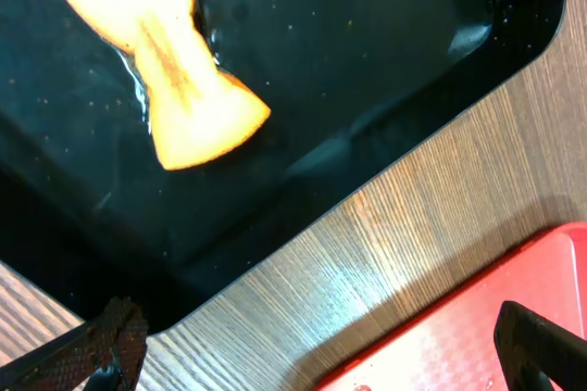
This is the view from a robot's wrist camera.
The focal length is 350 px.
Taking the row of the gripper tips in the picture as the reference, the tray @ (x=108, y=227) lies above it.
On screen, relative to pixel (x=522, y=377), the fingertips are higher.
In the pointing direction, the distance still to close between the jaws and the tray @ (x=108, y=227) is 8.3 centimetres.
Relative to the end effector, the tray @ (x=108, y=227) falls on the left.
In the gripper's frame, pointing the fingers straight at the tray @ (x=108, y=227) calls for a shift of 10.8 centimetres left and 2.1 centimetres down.
